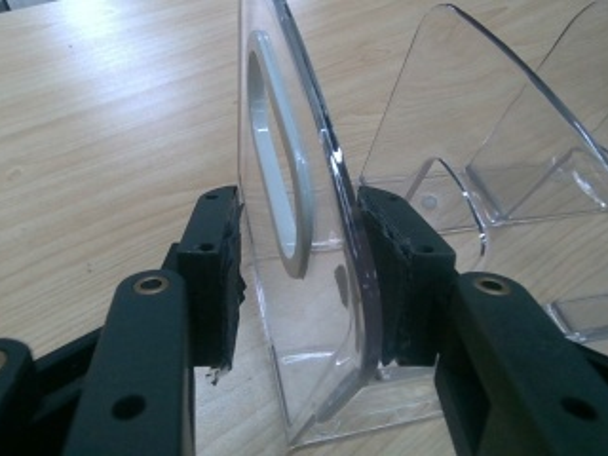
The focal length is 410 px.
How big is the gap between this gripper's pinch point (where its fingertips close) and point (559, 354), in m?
0.065

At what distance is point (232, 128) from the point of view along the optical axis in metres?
0.289

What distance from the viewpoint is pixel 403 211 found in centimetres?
9.8

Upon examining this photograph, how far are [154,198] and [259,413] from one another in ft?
0.453

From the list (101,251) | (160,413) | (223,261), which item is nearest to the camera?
(160,413)

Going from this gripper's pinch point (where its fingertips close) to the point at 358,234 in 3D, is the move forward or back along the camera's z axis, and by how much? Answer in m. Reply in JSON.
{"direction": "back", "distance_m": 0.021}

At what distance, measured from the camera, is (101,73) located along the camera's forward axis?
0.307m

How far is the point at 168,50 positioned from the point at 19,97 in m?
0.119

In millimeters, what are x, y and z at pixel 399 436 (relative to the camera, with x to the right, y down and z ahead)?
(43, 93, 187)

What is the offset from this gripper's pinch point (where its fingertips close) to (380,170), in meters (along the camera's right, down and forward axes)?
(0.055, -0.034, 0.174)

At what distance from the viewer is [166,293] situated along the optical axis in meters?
0.072

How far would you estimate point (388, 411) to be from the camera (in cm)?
19.3

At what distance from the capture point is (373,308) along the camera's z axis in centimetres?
8.2

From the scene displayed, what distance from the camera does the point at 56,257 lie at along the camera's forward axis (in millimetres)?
214

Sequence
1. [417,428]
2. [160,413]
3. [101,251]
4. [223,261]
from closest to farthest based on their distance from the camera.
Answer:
[160,413] < [223,261] < [417,428] < [101,251]

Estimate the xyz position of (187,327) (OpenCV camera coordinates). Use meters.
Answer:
(-0.019, 0.016, 0.067)

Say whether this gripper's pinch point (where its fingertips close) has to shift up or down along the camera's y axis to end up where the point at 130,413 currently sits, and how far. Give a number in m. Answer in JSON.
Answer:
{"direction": "down", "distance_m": 0.029}

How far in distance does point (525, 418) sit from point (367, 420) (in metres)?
0.149

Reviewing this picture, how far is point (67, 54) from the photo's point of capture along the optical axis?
31.7 cm

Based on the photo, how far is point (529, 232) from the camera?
0.269 metres

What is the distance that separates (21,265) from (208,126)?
0.146m

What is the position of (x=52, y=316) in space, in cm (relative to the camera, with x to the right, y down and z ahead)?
(-12.6, 4.4, 19.6)

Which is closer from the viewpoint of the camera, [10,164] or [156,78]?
[10,164]

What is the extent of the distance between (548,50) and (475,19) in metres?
0.072

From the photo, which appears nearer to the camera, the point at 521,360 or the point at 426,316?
the point at 521,360

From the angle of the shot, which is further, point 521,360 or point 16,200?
point 16,200

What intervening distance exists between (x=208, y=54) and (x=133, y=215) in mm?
170
